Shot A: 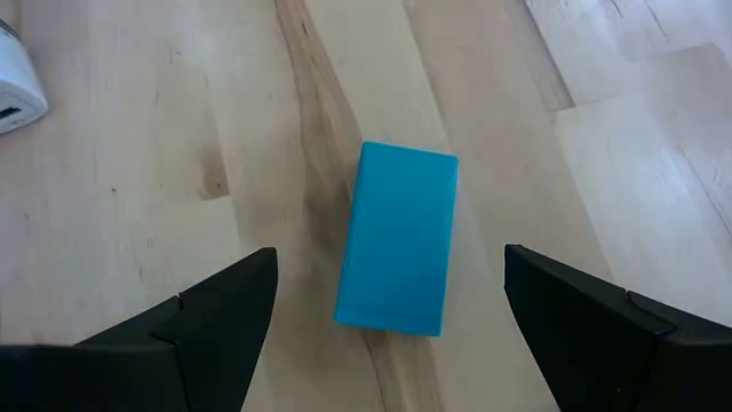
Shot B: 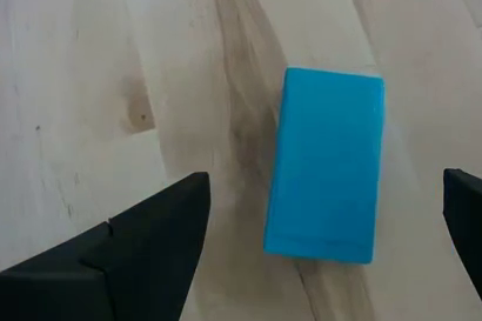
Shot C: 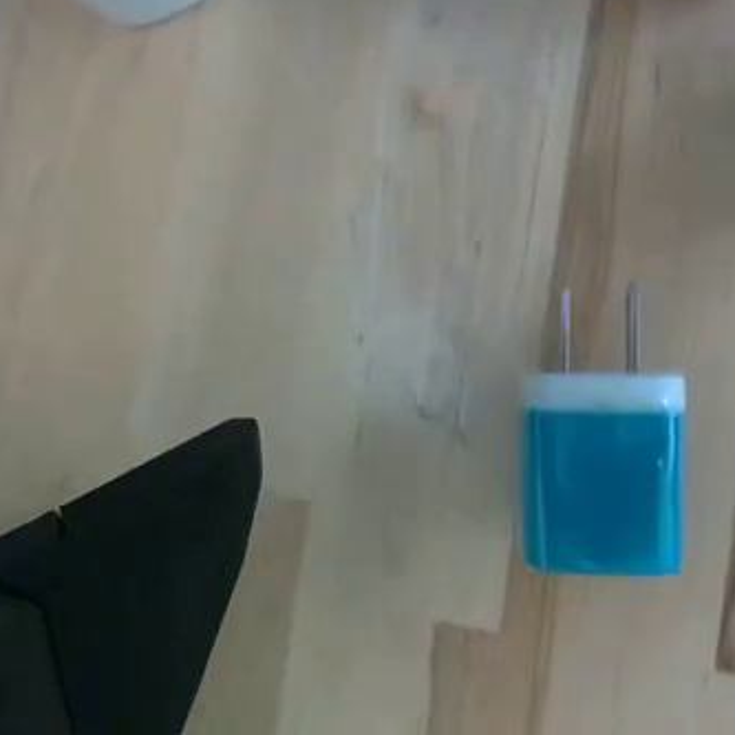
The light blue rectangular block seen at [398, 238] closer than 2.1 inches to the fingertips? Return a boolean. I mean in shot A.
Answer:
True
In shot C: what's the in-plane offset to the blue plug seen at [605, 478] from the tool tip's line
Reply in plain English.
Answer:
I'd say 0.7 inches right and 0.6 inches down.
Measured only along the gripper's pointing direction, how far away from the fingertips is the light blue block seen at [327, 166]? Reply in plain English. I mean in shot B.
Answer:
About 0.9 inches.
